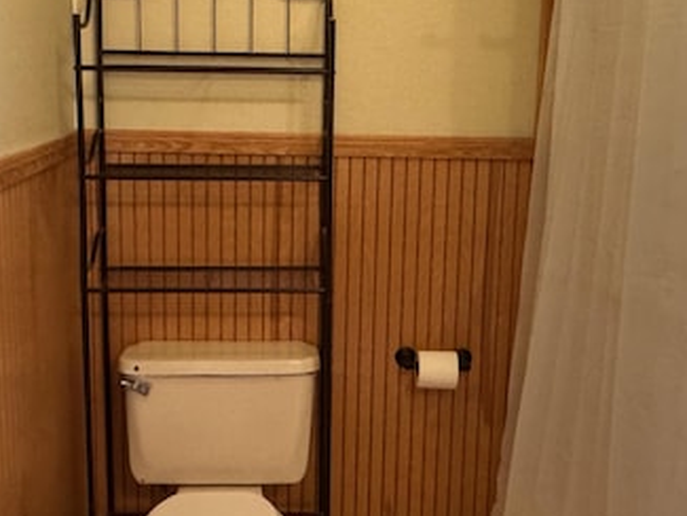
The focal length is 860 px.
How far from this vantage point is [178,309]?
2.32m

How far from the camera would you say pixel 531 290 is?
219cm

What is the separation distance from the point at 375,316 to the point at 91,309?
0.76m

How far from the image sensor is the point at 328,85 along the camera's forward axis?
2.10 meters

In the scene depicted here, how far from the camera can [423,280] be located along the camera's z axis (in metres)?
2.36

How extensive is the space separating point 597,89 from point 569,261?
0.39 metres

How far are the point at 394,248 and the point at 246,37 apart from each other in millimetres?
687

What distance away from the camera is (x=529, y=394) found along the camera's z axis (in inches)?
82.8

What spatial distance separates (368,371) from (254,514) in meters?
0.55

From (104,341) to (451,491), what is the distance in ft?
3.47

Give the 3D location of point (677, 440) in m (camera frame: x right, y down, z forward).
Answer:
(0.57, 0.31, 1.47)

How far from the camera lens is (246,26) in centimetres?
219

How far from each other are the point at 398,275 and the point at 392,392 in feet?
1.09

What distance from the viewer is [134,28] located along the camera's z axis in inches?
85.7

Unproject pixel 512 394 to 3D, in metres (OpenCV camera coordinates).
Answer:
(0.44, 0.35, 2.28)

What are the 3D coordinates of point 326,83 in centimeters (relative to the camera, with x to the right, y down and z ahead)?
(-4, -44, 211)

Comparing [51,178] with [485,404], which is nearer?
[51,178]

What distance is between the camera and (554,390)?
199 centimetres

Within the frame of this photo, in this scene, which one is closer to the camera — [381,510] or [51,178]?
[51,178]

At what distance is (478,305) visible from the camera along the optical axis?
2.38m
